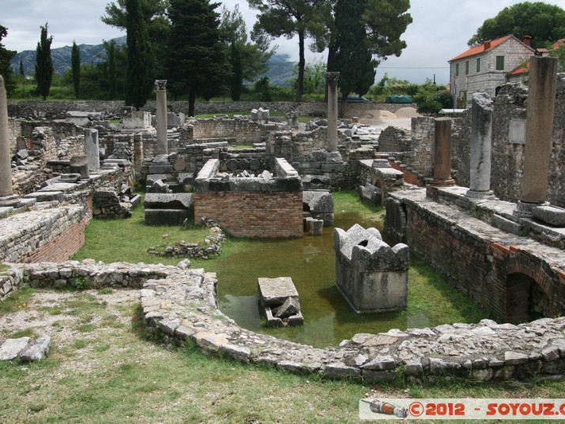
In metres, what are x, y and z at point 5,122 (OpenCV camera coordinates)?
(-5.40, -1.75, 10.21)

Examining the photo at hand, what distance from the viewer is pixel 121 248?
1072cm

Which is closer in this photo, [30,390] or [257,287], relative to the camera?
[30,390]

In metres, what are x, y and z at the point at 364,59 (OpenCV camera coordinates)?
(6.57, -12.25, 42.01)

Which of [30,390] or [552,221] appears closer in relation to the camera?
[30,390]

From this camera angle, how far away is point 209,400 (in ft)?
13.8

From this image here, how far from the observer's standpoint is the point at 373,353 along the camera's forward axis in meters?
4.74

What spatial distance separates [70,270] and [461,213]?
22.9 ft

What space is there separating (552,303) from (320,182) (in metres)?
11.4

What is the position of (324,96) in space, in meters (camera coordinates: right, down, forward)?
(3.83, -10.46, 47.52)

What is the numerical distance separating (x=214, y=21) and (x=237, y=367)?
39018 mm

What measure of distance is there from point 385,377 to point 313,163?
44.6 feet

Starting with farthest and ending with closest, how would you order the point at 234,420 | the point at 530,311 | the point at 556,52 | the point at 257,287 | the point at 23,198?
the point at 556,52 > the point at 23,198 > the point at 257,287 > the point at 530,311 > the point at 234,420

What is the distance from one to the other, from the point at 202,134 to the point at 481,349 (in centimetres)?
2749

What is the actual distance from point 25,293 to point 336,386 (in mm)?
4733

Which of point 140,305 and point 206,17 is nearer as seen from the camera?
point 140,305

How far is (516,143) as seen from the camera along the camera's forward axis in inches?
575

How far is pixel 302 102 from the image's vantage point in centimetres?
4481

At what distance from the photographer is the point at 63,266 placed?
24.7 ft

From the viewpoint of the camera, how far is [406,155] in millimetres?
20887

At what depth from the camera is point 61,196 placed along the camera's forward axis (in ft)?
38.3

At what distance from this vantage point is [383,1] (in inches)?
1624

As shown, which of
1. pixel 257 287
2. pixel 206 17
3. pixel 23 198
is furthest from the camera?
pixel 206 17
